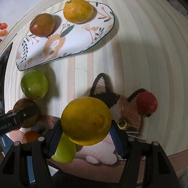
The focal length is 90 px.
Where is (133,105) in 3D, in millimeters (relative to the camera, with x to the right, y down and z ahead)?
(60, 16, 127)

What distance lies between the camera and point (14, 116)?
80 mm

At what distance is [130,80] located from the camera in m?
0.13

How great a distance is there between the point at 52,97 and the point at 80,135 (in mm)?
112

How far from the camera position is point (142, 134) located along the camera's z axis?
0.12 meters

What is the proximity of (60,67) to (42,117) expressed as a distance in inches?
4.68

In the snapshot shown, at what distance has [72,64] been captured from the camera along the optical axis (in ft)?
0.51

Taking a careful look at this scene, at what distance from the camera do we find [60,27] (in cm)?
16.0

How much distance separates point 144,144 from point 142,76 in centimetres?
9.8

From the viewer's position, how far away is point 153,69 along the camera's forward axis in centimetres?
11.8

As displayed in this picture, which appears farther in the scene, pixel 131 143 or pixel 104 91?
pixel 104 91

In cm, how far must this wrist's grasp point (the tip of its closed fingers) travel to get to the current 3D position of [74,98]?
4.9

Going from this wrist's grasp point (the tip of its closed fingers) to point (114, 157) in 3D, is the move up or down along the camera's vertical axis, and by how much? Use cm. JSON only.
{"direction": "down", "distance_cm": 7.1}

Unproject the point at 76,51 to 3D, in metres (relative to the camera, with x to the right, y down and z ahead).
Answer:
(-0.025, -0.065, 0.125)

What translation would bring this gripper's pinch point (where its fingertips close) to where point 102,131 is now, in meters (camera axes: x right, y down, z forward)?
(0.020, -0.004, -0.040)

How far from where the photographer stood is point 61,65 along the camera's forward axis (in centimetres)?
16.1

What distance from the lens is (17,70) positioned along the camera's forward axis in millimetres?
213

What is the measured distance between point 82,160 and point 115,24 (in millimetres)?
280

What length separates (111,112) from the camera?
0.14 metres

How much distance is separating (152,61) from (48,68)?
202 millimetres

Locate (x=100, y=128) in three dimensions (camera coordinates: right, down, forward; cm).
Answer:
(0.8, 3.5, 8.6)

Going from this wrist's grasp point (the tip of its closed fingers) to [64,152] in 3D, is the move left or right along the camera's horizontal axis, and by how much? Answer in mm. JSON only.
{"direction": "left", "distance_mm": 33}

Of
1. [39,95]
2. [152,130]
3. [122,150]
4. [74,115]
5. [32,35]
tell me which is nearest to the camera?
[122,150]

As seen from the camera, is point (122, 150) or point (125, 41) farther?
point (125, 41)

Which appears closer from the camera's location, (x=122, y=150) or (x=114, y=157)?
(x=122, y=150)

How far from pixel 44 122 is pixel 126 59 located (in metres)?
0.21

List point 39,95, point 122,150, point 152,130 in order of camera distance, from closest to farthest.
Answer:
point 122,150, point 152,130, point 39,95
